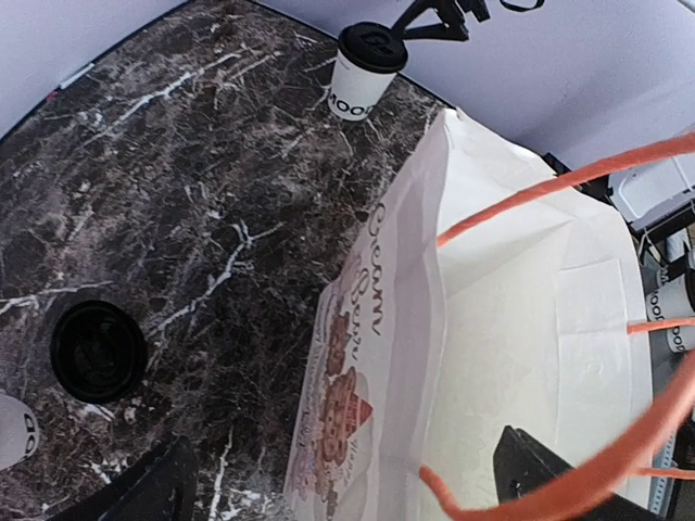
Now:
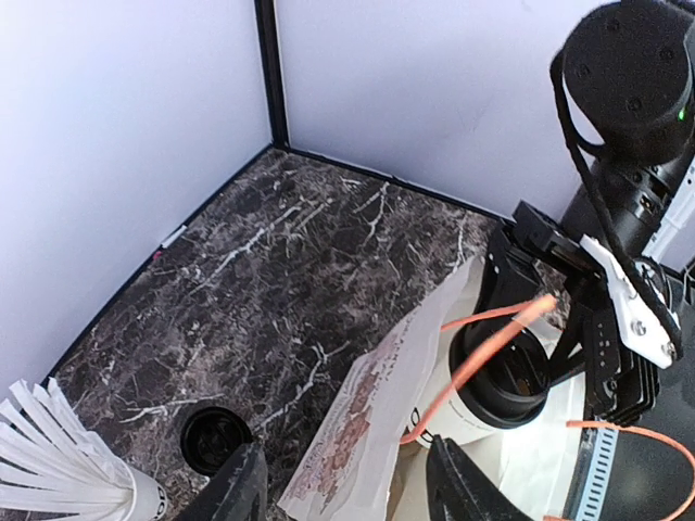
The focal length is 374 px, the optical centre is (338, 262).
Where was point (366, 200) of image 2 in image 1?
[321, 61]
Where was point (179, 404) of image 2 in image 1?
[54, 293]
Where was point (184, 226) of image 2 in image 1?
[91, 64]
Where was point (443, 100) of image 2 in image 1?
out of view
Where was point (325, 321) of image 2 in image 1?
[253, 193]
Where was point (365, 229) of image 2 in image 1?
[316, 92]
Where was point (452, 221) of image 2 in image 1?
[419, 107]
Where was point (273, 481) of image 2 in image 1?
[172, 408]
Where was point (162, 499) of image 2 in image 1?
[31, 432]
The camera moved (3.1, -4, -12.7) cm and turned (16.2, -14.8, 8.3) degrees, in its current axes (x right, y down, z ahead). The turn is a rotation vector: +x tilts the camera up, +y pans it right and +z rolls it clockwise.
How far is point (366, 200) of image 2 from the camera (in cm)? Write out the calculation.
Match in image 1: (321, 61)
Lens distortion: too large to triangulate
Depth by eye ≈ 71.7 cm
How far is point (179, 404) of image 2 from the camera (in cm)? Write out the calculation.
Match in image 1: (54, 293)
Lens distortion: too large to triangulate
Depth by eye ≈ 46.8 cm
